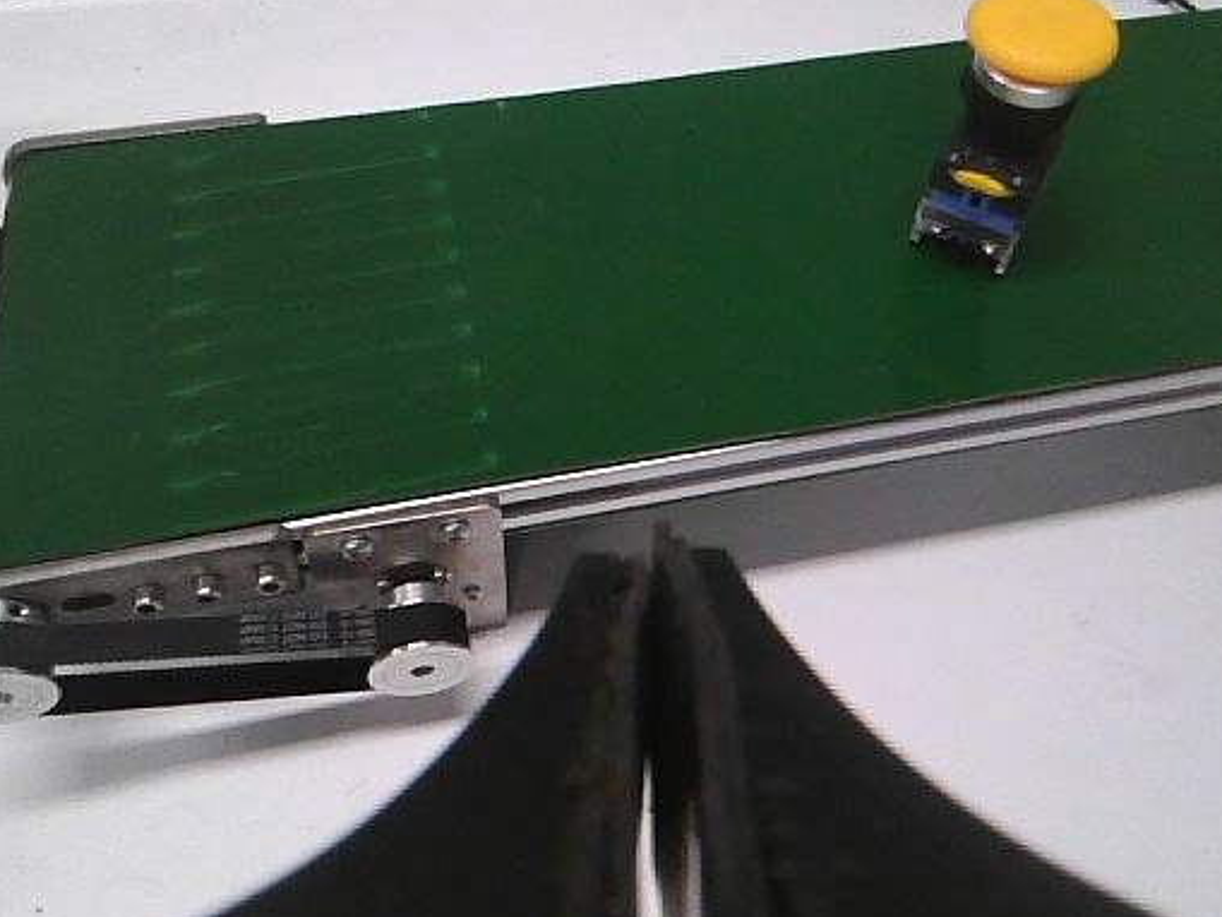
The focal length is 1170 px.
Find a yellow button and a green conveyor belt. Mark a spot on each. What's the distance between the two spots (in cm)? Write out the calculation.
Yellow button: pixel (1045, 34), depth ≈ 29.7 cm
Green conveyor belt: pixel (267, 322), depth ≈ 33.1 cm
Offset across the image ≈ 21.8 cm
Depth offset = 33.1 - 29.7 = 3.4 cm
Distance = √(offset across the image² + depth offset²) = √(21.8² + 3.4²) = 22.1 cm
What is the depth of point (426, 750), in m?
0.329
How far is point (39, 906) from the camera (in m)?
0.301
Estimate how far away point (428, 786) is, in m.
0.075
